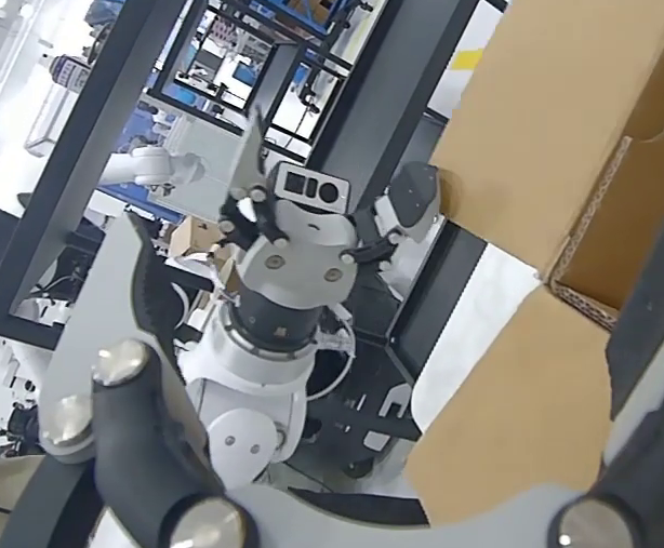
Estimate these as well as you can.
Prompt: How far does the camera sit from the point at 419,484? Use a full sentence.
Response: From the lens, the point at 419,484 is about 28.5 centimetres away.

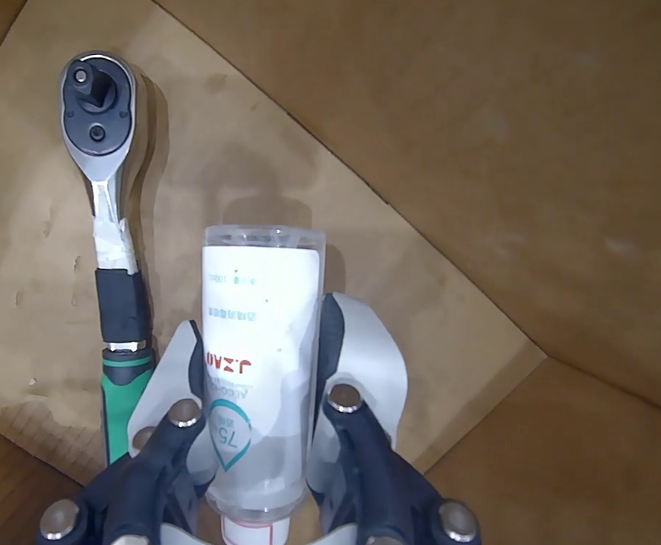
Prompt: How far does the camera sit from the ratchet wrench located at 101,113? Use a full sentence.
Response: From the lens, the ratchet wrench located at 101,113 is about 13.4 centimetres away.

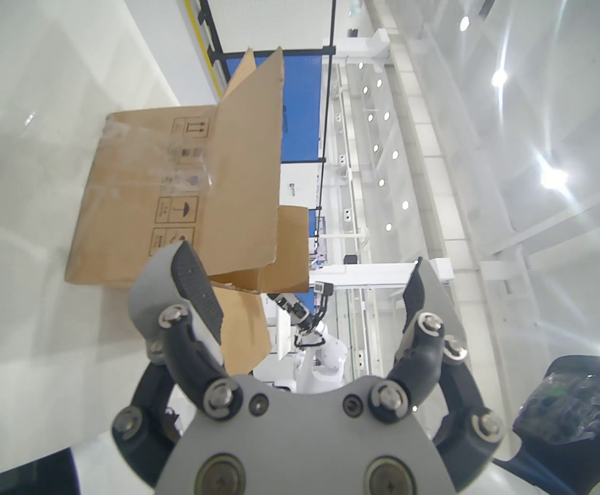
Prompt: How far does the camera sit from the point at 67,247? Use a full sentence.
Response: From the lens, the point at 67,247 is about 24.0 centimetres away.

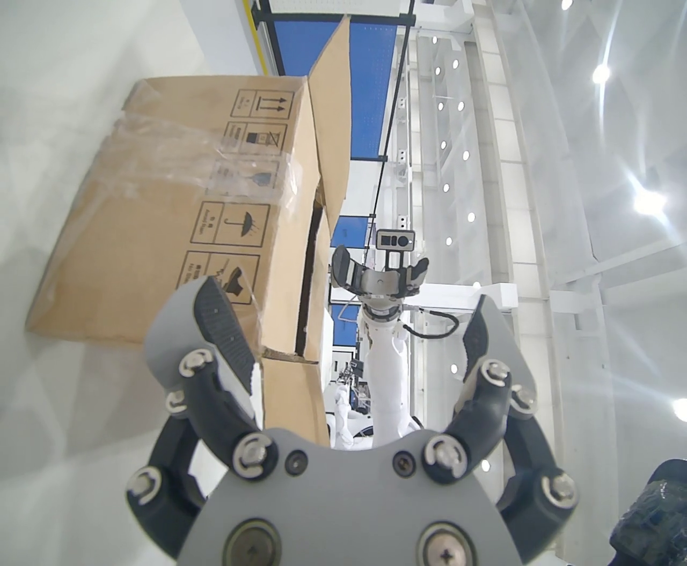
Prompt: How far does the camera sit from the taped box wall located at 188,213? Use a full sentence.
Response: From the lens, the taped box wall located at 188,213 is about 18.0 centimetres away.

